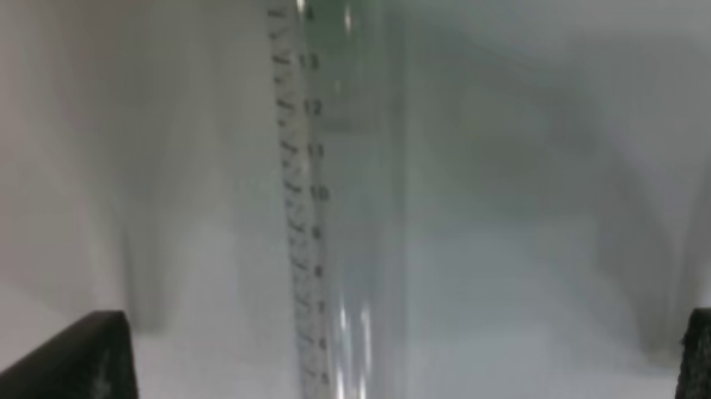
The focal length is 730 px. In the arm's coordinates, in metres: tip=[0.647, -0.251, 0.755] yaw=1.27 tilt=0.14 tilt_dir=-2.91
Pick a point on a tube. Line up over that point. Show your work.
Tube: at (341, 235)
Going straight down, the gripper lands at: (400, 329)
Gap right in the picture: about -0.011 m
Gap up in the picture: about 0.018 m
Picture right, in the arm's axes = (cos(yaw), sin(yaw)) = (cos(1.27), sin(1.27)) = (0.296, 0.955)
Picture up, in the arm's axes = (-sin(yaw), cos(yaw)) = (-0.955, 0.296)
Move = gap right * picture right + gap up * picture up = -0.011 * (0.296, 0.955) + 0.018 * (-0.955, 0.296) = (-0.020, -0.005) m
Goal = tip + move = (0.647, -0.251) + (-0.020, -0.005) = (0.627, -0.256) m
Distance to move = sqrt((-0.020)^2 + (-0.005)^2) = 0.021 m
Lined up already (within 0.02 m)? 0.021 >= 0.02, so no
